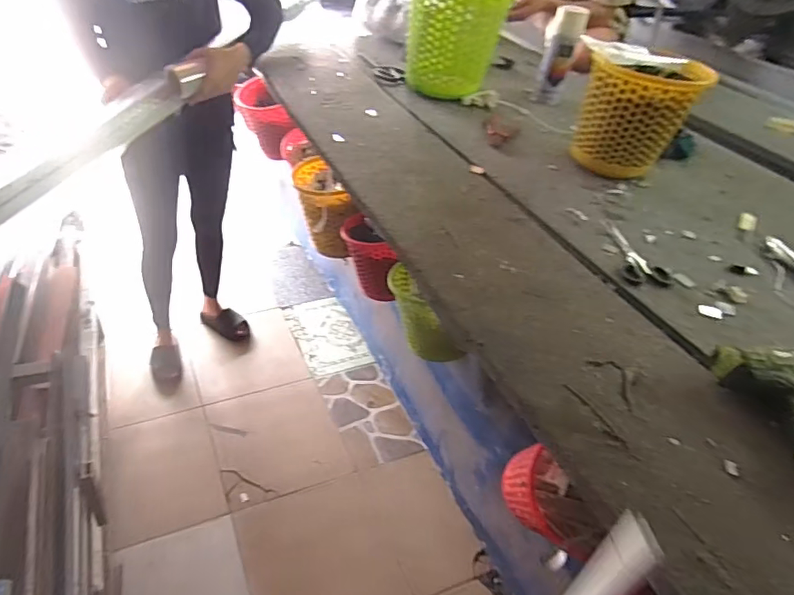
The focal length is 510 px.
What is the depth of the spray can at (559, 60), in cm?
119.0
